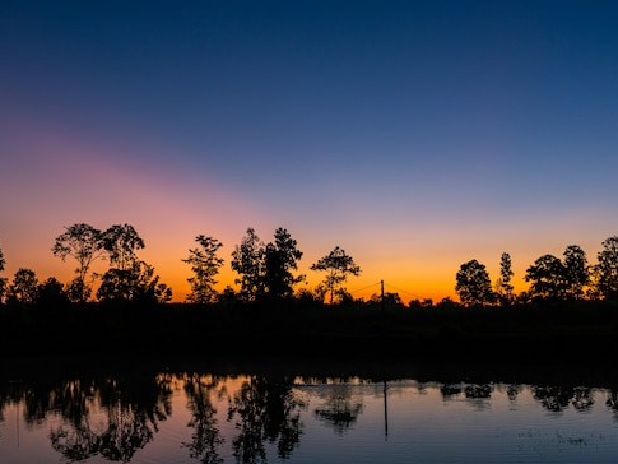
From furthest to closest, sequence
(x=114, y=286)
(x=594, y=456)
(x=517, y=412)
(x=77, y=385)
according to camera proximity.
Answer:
1. (x=114, y=286)
2. (x=77, y=385)
3. (x=517, y=412)
4. (x=594, y=456)

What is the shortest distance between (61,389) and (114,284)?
46060 millimetres

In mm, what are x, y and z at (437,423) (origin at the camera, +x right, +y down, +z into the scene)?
(4944, 7369, 21719)

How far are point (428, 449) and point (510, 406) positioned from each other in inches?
383

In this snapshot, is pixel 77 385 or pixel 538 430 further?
pixel 77 385

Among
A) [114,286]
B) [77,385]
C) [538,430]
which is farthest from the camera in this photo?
[114,286]

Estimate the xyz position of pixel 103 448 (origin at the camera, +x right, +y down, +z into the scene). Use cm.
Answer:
(-678, 717, 1924)

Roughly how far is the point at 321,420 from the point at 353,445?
506cm

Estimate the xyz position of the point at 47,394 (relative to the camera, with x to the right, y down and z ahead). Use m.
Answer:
(-14.98, 9.36, 33.59)

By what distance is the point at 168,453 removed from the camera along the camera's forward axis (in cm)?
1812

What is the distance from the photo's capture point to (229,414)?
83.0 ft

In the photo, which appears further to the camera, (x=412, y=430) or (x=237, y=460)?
(x=412, y=430)

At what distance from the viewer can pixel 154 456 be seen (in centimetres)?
1767

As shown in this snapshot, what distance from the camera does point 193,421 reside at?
78.2 ft

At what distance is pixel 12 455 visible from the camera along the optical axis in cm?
1866

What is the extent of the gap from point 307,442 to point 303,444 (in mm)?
209

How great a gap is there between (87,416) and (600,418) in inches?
854

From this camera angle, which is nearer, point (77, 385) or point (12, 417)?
point (12, 417)

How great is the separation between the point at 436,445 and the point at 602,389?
1619cm

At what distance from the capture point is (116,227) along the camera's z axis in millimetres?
80508

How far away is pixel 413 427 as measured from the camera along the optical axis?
834 inches

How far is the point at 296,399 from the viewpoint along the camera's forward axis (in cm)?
2965

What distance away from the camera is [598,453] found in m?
16.3
